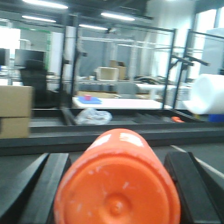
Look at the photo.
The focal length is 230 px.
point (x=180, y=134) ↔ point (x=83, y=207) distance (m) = 1.19
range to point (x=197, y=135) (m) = 1.27
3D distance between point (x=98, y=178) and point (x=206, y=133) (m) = 1.31
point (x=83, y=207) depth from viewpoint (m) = 0.09
